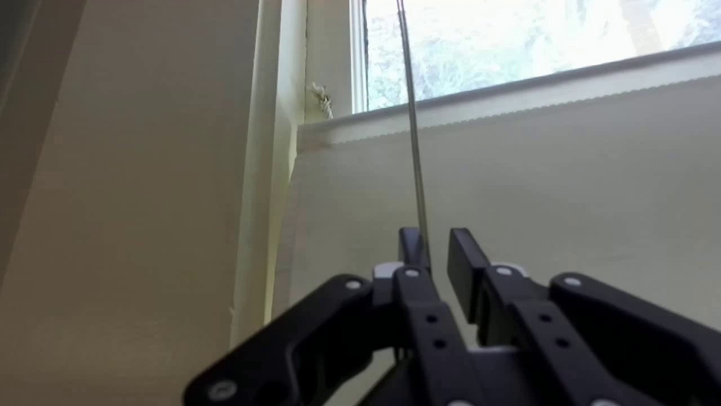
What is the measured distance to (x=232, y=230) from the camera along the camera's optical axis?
0.213m

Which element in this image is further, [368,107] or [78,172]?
[368,107]

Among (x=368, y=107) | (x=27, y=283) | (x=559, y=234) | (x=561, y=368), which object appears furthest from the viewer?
(x=368, y=107)

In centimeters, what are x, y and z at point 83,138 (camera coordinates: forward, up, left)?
(26.6, 4.3, 18.0)

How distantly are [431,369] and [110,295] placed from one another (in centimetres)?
20.0

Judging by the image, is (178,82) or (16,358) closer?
(16,358)

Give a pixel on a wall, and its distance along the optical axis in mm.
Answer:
(158, 198), 233 mm

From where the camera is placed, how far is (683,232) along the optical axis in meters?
0.178

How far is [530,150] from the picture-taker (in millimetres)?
214

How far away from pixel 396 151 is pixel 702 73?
159 mm

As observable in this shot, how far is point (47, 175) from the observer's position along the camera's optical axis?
26.1 cm

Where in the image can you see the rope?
(414, 129)

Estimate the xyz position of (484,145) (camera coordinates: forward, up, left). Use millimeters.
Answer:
(222, 33, -65)

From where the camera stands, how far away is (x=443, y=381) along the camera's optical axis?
0.248 ft

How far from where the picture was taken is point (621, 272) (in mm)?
177

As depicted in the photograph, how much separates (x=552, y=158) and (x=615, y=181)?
30mm

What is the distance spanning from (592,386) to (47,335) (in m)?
0.252

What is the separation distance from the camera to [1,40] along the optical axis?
1.182 feet

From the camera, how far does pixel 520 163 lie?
212mm
